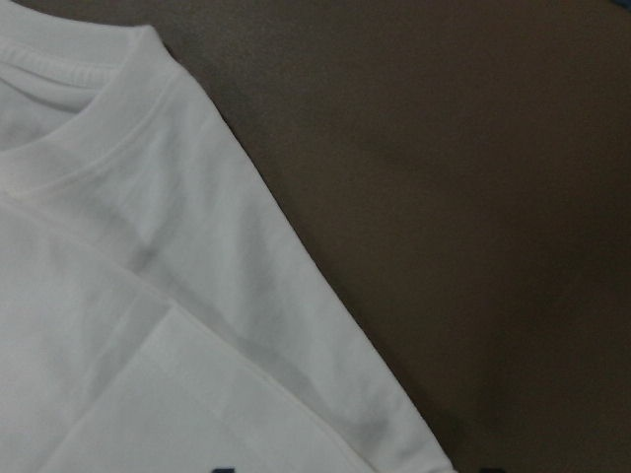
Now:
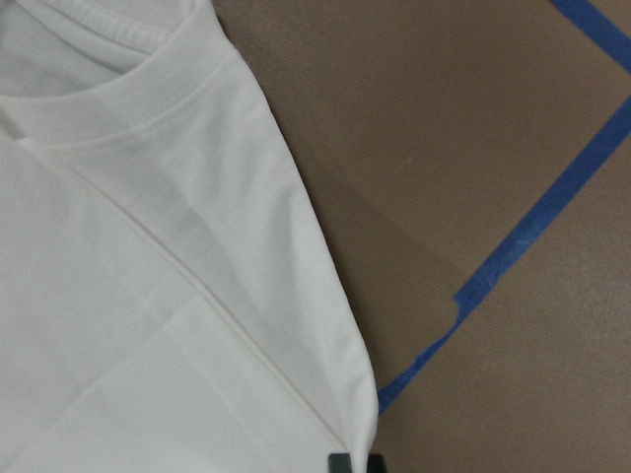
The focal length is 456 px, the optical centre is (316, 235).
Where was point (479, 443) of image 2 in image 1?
out of view
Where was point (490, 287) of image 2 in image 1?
out of view
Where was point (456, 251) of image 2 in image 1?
out of view
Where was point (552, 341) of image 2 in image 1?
out of view
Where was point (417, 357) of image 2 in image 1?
out of view
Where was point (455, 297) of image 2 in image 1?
out of view
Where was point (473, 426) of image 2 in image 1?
out of view
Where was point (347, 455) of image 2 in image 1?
out of view
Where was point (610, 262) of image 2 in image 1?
out of view
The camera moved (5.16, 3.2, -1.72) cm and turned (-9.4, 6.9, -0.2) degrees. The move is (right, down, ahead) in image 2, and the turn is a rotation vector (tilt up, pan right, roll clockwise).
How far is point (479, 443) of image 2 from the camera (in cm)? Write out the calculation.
In image 1: out of view, so can't triangulate
Estimated depth ≈ 19.4 cm
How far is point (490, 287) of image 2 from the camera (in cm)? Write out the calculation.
In image 1: out of view, so can't triangulate
Estimated depth ≈ 18.9 cm
